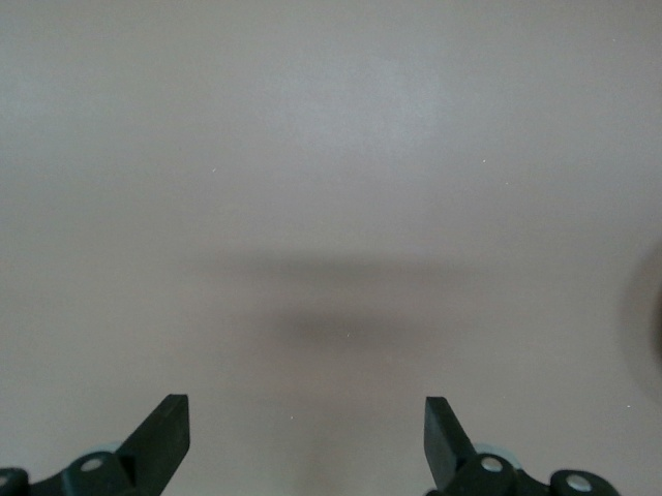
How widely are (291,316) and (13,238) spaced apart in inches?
15.76

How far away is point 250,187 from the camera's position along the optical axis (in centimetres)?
51.4

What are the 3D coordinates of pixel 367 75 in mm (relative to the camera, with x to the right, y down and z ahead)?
(40, -212, 479)

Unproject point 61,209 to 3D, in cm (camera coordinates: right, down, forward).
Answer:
(-36.9, -5.9, 53.8)

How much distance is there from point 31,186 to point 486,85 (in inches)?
23.69

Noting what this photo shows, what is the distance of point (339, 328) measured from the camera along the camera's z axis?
53.9 cm

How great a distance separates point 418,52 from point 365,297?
0.31 metres

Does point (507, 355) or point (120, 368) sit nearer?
point (507, 355)

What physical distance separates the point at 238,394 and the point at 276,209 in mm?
270

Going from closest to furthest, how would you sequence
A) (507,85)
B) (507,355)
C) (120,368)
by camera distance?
(507,85), (507,355), (120,368)

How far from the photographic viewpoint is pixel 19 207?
1.778 feet

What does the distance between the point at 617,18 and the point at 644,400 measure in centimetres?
47.7

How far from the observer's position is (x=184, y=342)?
56.1 centimetres

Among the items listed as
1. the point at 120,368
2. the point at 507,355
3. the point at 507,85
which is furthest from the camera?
the point at 120,368

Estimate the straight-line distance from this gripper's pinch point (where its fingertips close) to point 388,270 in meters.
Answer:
0.37

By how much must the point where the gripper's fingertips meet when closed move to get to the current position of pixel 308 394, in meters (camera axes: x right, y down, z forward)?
(-0.025, 0.137, 0.397)

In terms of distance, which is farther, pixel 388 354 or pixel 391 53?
pixel 388 354

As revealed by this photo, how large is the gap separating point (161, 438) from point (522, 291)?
486mm

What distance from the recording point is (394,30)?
0.47 metres

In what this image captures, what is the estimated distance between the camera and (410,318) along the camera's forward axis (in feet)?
1.73

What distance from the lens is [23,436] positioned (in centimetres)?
60.9

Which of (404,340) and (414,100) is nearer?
(414,100)

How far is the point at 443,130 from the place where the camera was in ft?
1.59

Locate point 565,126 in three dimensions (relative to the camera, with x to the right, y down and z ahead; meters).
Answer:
(0.275, -0.150, 0.473)

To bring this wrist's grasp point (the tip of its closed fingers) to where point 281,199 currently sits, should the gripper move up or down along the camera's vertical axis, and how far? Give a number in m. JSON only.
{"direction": "up", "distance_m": 0.130}

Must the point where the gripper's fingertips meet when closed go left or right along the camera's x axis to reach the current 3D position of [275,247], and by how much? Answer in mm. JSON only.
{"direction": "left", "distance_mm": 66}

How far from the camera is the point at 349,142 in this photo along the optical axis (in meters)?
0.49
